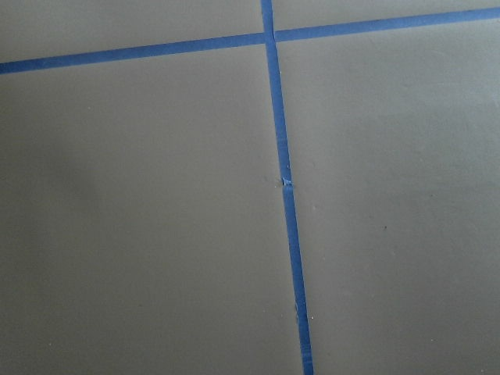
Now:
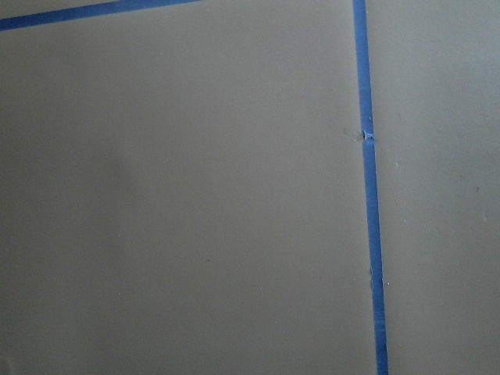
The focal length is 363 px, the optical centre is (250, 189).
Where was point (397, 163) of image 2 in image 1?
[314, 206]
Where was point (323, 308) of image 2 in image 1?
[254, 345]
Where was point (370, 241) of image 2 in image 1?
[294, 278]
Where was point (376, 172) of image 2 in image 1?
[296, 215]
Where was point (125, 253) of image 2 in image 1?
[57, 303]
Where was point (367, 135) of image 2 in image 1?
[286, 182]
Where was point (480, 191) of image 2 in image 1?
[388, 229]
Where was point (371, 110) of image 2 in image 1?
[289, 159]
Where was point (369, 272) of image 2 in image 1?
[295, 308]
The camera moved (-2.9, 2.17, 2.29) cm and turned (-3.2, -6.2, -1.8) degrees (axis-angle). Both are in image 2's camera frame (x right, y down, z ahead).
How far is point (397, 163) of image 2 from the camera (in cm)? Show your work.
Match in image 1: (314, 206)
Lens distortion: small
Without the rotation = (314, 206) rotated by (3.2, 6.2, 1.8) degrees = (355, 189)
Disparity in x = 355 - 397 = -42 px
Pixels from centre = 355 - 250 = 105 px
Depth = (focal length × move right - pixels from centre × move ahead) / disparity = (363 × (-2.9) - 105 × 2.29) / (-42) = (-1052.7 - 240.45) / (-42) = -1293.15 / (-42) = 30.8 cm
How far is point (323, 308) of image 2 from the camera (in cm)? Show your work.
Match in image 1: (254, 345)
Lens distortion: small
Without the rotation = (254, 345) rotated by (3.2, 6.2, 1.8) degrees = (288, 323)
Disparity in x = 288 - 323 = -35 px
Pixels from centre = 288 - 250 = 38 px
Depth = (focal length × move right - pixels from centre × move ahead) / disparity = (363 × (-2.9) - 38 × 2.29) / (-35) = (-1052.7 - 87.02) / (-35) = -1139.72 / (-35) = 32.6 cm
